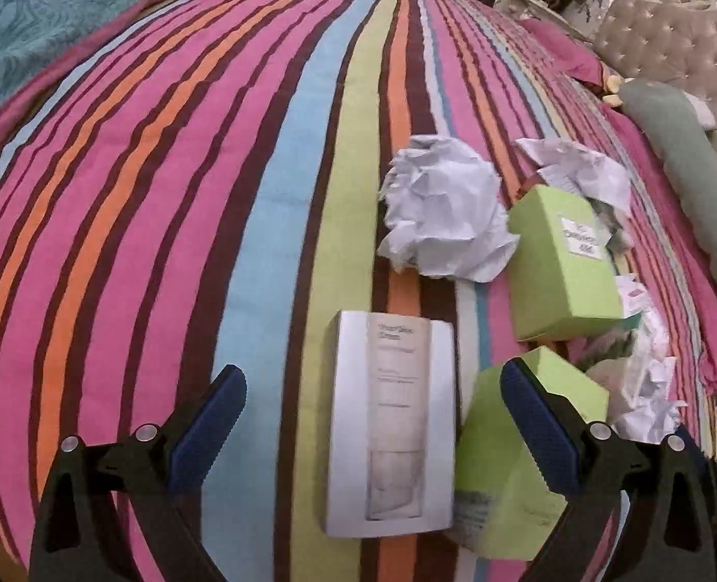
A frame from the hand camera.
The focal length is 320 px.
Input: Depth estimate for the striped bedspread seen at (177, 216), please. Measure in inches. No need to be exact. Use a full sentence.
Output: The distance between the lens and the striped bedspread seen at (177, 216) is 6 in.
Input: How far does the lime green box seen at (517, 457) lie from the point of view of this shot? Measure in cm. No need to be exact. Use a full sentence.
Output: From the viewpoint of this photo, the lime green box seen at (517, 457) is 9 cm away.
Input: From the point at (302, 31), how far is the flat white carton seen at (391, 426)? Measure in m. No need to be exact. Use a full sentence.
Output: Measured in 3D, the distance from the point at (302, 31) to the flat white carton seen at (391, 426) is 0.38 m.
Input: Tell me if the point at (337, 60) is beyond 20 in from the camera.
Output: no
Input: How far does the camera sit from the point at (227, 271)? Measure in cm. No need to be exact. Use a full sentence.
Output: Measured from the camera, the point at (227, 271) is 14 cm away.
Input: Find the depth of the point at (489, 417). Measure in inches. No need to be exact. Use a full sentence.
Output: From the lens, the point at (489, 417) is about 5 in away.
